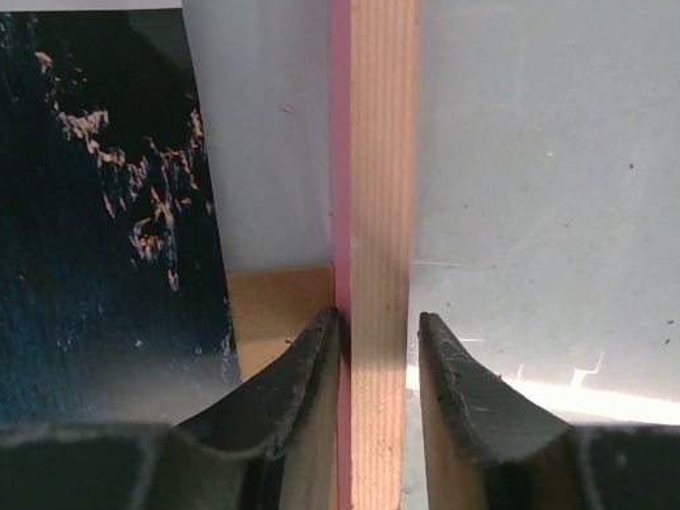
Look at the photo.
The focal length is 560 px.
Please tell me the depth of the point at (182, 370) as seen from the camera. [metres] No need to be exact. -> about 0.15 metres
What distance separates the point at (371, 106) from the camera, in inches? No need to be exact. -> about 5 inches
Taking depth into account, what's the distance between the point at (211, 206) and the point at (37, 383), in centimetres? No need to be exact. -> about 6 centimetres
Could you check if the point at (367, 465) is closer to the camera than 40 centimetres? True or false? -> true
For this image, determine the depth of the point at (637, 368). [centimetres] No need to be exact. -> about 19 centimetres
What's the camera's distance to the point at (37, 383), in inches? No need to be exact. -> about 6 inches
